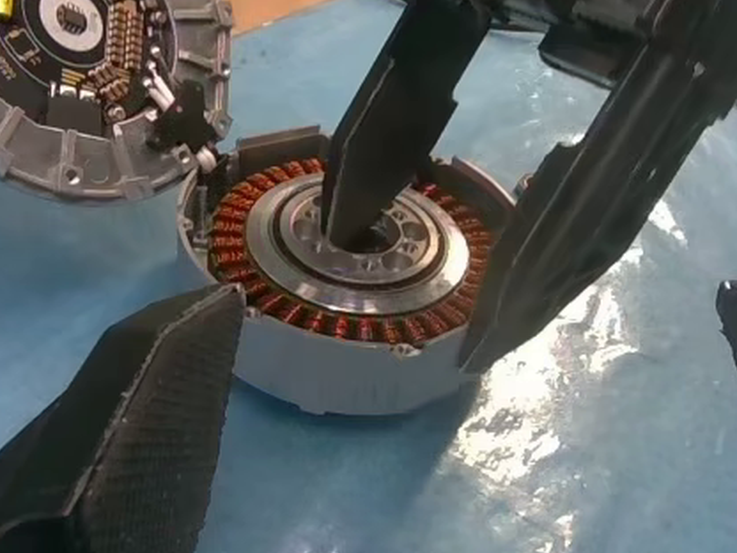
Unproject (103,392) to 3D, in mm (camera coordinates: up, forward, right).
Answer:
(-12, 71, -26)

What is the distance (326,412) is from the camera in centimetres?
17.3

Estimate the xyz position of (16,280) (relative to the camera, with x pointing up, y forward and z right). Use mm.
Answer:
(-1, 186, -92)

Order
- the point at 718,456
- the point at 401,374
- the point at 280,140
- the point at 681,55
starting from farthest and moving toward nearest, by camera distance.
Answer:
1. the point at 280,140
2. the point at 718,456
3. the point at 401,374
4. the point at 681,55

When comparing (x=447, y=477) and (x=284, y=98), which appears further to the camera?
(x=284, y=98)

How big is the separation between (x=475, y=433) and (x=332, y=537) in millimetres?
47

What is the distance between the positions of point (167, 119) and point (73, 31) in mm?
30

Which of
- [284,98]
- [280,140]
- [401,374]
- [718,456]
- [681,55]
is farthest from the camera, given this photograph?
[284,98]

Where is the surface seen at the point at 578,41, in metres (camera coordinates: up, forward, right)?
(0.050, 0.144, 0.045)

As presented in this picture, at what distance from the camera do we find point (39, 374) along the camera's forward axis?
0.544ft

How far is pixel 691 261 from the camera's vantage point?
0.829 feet

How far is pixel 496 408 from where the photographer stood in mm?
183

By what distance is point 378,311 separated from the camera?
0.553 feet

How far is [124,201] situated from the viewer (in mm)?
175

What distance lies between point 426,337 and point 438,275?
2.3 cm

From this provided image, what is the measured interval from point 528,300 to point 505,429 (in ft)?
0.17

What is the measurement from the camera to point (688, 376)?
0.20m

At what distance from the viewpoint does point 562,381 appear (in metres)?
0.20

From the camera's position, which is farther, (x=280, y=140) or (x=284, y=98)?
(x=284, y=98)

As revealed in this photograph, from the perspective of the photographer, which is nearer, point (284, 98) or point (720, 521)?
point (720, 521)

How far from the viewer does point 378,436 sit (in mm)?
170
